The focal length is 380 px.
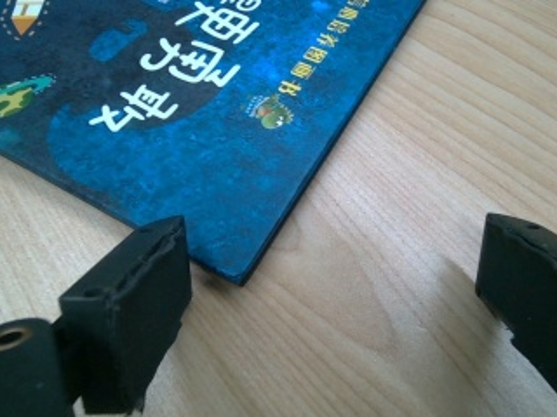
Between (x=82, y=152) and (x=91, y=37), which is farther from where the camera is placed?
(x=91, y=37)

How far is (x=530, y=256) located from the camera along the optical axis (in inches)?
2.65

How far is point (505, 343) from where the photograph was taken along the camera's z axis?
91 millimetres

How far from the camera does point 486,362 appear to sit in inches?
3.52

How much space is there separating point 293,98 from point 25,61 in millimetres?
96

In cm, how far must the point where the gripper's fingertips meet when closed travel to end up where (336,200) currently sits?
0.9

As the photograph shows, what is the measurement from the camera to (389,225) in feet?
0.358

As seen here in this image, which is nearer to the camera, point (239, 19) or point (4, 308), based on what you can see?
point (4, 308)

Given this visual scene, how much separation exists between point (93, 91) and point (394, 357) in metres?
0.125

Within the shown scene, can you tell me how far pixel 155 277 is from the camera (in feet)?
0.230

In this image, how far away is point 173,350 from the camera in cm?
9.5

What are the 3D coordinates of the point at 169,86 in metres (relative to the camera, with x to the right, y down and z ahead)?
(-0.037, -0.042, 0.131)

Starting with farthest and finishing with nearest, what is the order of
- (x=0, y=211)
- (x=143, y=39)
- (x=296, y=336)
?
1. (x=143, y=39)
2. (x=0, y=211)
3. (x=296, y=336)

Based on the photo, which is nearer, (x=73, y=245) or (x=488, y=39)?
(x=73, y=245)

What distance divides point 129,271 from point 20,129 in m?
0.090

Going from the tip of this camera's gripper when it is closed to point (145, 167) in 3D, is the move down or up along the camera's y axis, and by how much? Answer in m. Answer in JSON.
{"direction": "up", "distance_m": 0.018}

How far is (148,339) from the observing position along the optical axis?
0.221 ft

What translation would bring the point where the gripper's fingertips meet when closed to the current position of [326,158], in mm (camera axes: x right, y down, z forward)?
(0, -22, 10)

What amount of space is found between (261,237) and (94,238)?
0.049 m

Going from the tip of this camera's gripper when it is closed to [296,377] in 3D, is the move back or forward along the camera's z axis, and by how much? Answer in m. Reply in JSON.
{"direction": "back", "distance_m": 0.021}

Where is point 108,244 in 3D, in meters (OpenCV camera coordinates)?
(-0.047, 0.010, 0.108)

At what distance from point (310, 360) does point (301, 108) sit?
0.255ft

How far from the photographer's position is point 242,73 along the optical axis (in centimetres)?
13.3

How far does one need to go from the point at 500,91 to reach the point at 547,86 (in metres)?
0.019

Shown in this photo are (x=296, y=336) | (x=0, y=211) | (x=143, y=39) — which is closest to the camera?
(x=296, y=336)

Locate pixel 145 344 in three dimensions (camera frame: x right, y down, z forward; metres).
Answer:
(-0.023, 0.024, 0.066)

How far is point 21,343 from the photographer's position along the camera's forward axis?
5.5cm
